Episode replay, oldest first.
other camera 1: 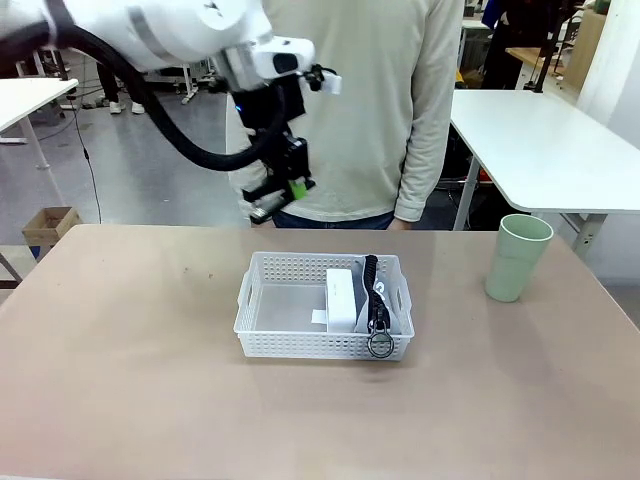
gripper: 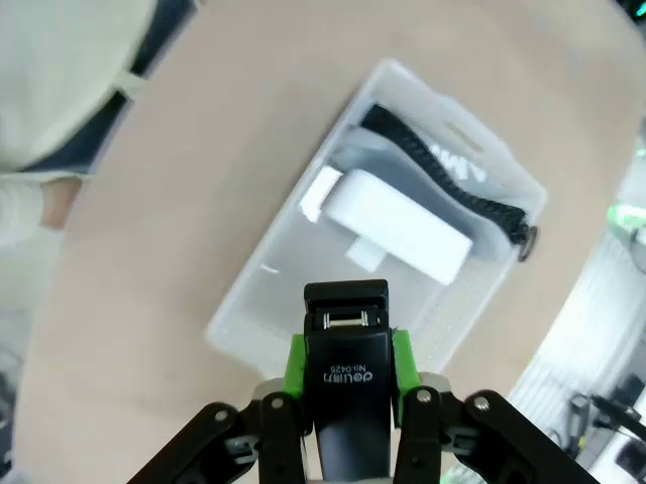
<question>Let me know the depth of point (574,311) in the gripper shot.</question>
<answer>599 mm</answer>
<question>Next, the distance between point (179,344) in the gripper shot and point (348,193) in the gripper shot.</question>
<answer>246 mm</answer>
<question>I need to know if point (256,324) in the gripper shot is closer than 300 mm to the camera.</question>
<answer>No</answer>
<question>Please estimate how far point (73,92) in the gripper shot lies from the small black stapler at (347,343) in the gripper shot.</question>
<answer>366 mm</answer>
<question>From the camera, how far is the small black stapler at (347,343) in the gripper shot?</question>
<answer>113 mm</answer>
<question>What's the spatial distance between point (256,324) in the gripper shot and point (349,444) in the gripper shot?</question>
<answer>270 mm</answer>
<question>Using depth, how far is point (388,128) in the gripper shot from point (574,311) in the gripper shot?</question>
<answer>595 mm</answer>
